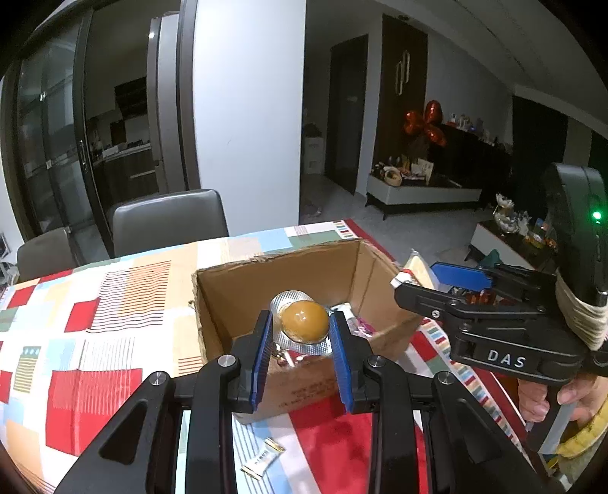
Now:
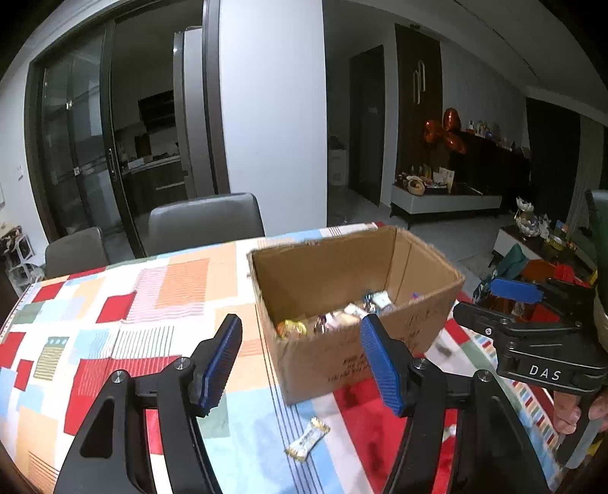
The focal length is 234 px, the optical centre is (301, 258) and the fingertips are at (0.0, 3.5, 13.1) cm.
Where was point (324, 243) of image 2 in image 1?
[277, 259]
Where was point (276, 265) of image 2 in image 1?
[224, 283]
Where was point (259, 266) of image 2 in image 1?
[206, 286]
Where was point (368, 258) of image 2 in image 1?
[329, 271]
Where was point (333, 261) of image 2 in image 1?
[288, 276]
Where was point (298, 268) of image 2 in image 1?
[249, 286]
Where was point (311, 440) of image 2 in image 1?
[266, 459]
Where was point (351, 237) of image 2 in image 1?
[309, 251]
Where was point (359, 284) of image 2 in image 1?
[319, 295]
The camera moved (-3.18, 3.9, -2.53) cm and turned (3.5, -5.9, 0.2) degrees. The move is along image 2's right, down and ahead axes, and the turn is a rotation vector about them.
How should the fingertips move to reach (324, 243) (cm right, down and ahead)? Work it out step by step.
Same point in image 1: (277, 259)
Lens distortion: small
Corrected for the turn = (277, 259) rotated by (-3.5, 5.9, -0.2) degrees = (301, 273)
Disparity in y = 273 − 243 = 30 px
Pixels from centre = 273 − 258 = 15 px
Depth = (focal length × move down − pixels from centre × move ahead) ÷ disparity = (234 × 3.9 − 15 × (-2.53)) ÷ 30 = (912.6 − (-37.95)) ÷ 30 = 950.55 ÷ 30 = 31.7 cm
Right of the camera = (x − centre x) × depth ÷ focal length = (324 − 301) × 31.7 ÷ 234 = 3.1 cm
Down from the camera = (y − centre y) × depth ÷ focal length = (243 − 258) × 31.7 ÷ 234 = -2.0 cm
Offset = (right, down, depth) − fingertips = (3.1, -2.0, 31.7) − (0.0, 3.5, 13.1) = (3.1, -5.5, 18.6) cm
Would the fingertips close on that exact spot? no
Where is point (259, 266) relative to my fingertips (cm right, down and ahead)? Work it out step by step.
Same point in image 1: (206, 286)
Lens distortion: small
Corrected for the turn = (206, 286) rotated by (-3.5, 5.9, -0.2) degrees = (232, 300)
Disparity in y = 300 − 266 = 34 px
Pixels from centre = 300 − 258 = 42 px
Depth = (focal length × move down − pixels from centre × move ahead) ÷ disparity = (234 × 3.9 − 42 × (-2.53)) ÷ 34 = (912.6 − (-106.26)) ÷ 34 = 1018.86 ÷ 34 = 30.0 cm
Right of the camera = (x − centre x) × depth ÷ focal length = (259 − 301) × 30.0 ÷ 234 = -5.4 cm
Down from the camera = (y − centre y) × depth ÷ focal length = (266 − 258) × 30.0 ÷ 234 = 1.0 cm
Offset = (right, down, depth) − fingertips = (-5.4, 1.0, 30.0) − (0.0, 3.5, 13.1) = (-5.4, -2.5, 16.9) cm
Would the fingertips close on that exact spot? no
